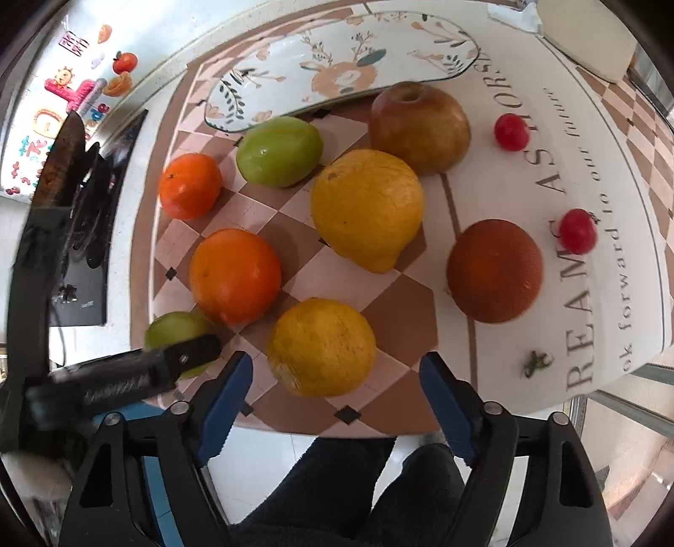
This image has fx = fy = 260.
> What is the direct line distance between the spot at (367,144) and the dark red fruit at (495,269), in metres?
~0.134 m
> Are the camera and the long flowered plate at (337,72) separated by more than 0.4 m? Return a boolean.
False
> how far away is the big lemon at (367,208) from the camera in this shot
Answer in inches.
~4.4 in
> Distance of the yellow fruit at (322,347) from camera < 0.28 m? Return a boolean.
True
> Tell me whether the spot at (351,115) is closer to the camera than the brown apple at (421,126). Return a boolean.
False
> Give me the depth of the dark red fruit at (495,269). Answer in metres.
~0.099 m
